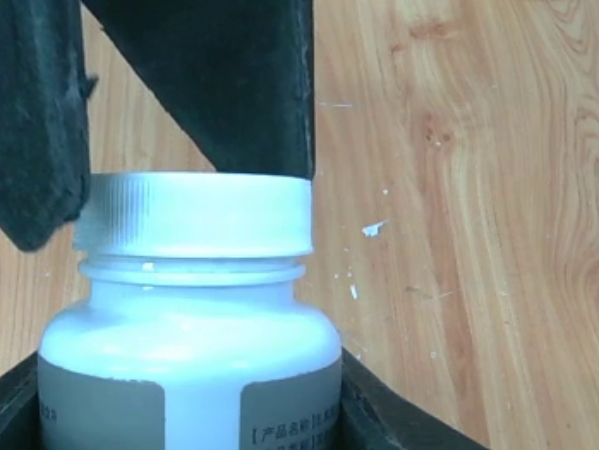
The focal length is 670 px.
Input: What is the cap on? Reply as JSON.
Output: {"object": "cap", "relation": "on", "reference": "bottle"}
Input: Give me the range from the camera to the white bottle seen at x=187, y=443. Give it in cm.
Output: 8.6 centimetres.
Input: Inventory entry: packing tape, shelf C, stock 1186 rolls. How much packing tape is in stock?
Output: There are 1186 rolls of packing tape in stock.
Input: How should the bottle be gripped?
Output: Gently but firmly, keeping it upright.
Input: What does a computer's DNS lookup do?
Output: Turns domain names into IP addresses.
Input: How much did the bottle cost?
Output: Can't tell from the photo.
